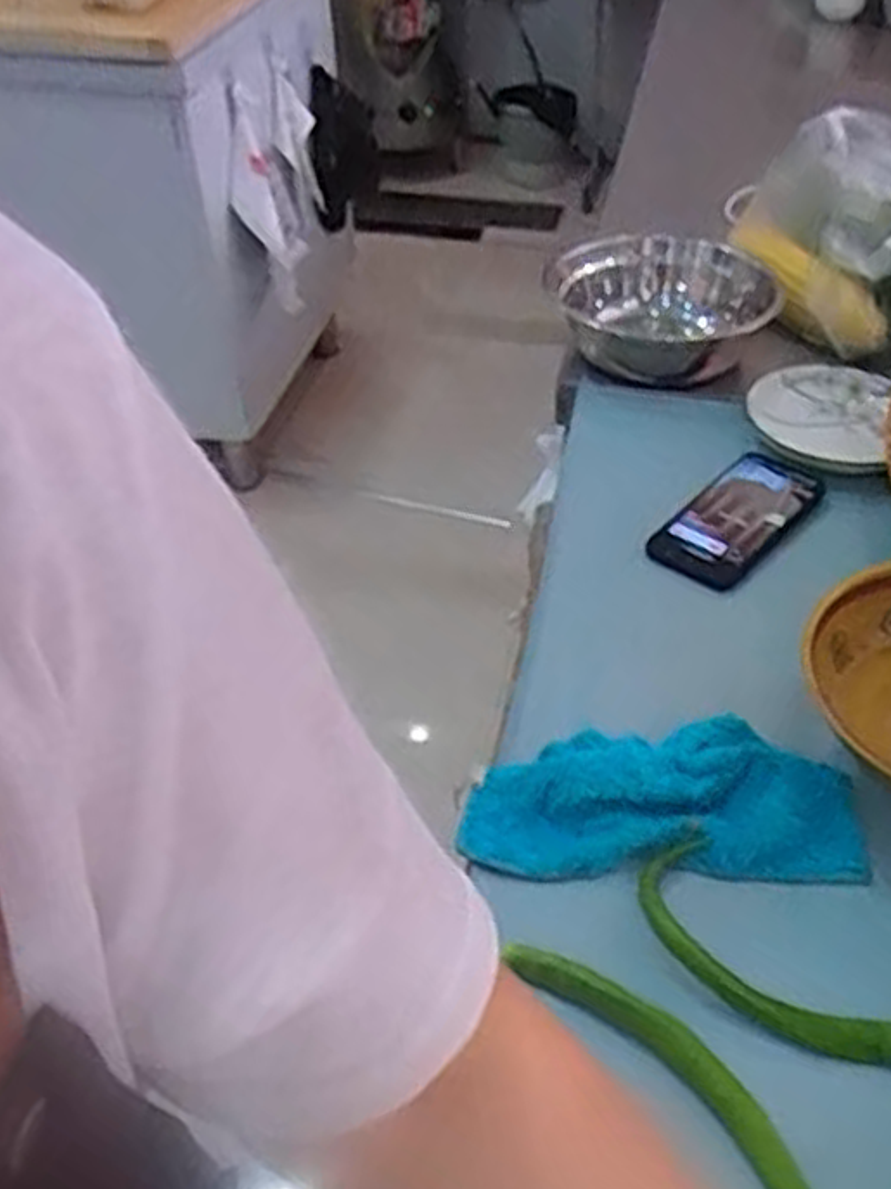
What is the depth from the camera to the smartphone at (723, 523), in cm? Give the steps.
Edges: (679, 574), (791, 466)
Real size across the line of sight ≈ 11.6 cm
Apparent size = √((791 − 679)² + (574 − 466)²) = 156 px
Focal length ≈ 1130 px
Distance from the camera = focal length × real size / apparent size = 1130 × 11.6 / 156 = 84.0 cm
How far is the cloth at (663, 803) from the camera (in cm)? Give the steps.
Edges: (467, 796), (853, 798)
Real size across the line of sight ≈ 21.9 cm
Apparent size = √((853 − 467)² + (798 − 796)²) = 386 px
Distance from the camera = focal length × real size / apparent size = 1130 × 21.9 / 386 = 64.1 cm
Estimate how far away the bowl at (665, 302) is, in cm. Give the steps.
Edges: (551, 297), (782, 297)
Real size across the line of sight ≈ 21.5 cm
Apparent size = 782 − 551 = 231 px
Distance from the camera = focal length × real size / apparent size = 1130 × 21.5 / 231 = 105.2 cm
